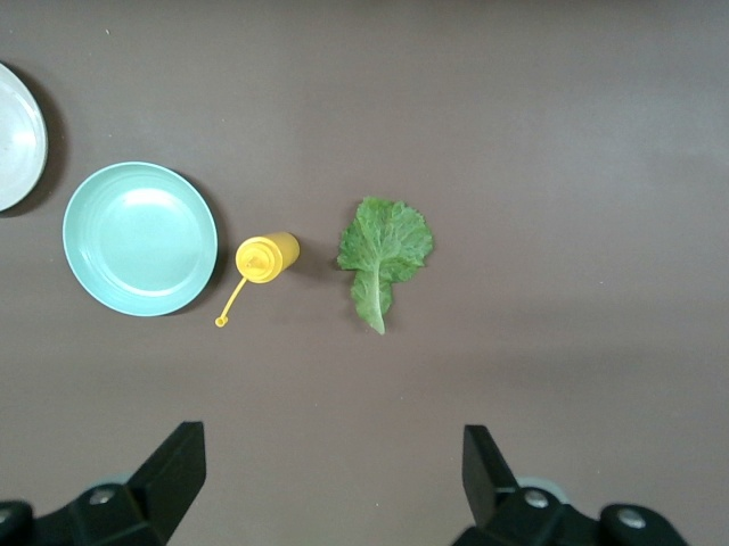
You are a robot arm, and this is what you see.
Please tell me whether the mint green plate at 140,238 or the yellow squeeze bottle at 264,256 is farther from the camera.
The mint green plate is the farther one.
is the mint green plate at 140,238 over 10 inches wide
No.
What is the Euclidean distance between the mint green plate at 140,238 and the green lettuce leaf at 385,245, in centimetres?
Around 32.3 centimetres, point to point.
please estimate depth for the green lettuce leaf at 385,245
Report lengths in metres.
The depth is 0.568 metres.
